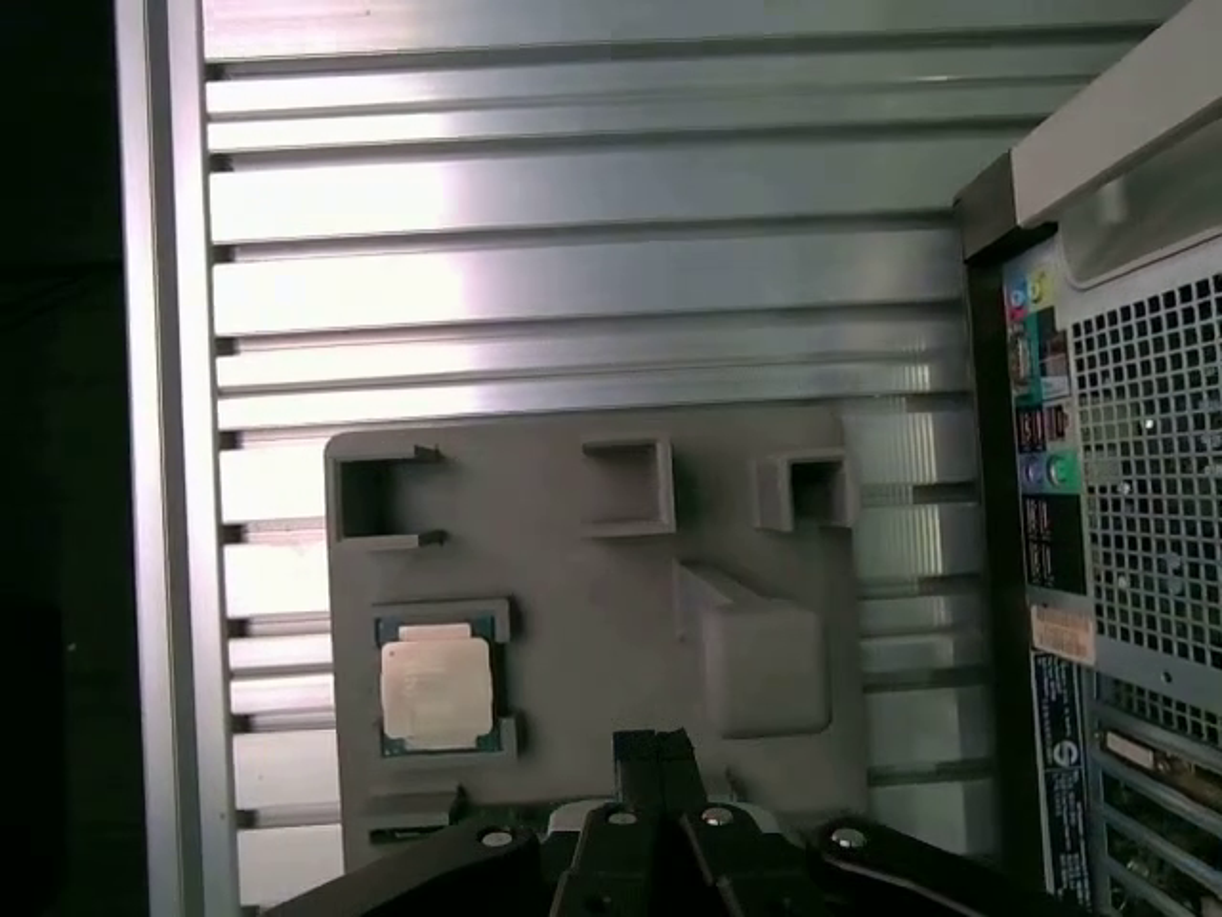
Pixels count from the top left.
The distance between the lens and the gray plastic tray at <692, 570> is 0.286 metres.
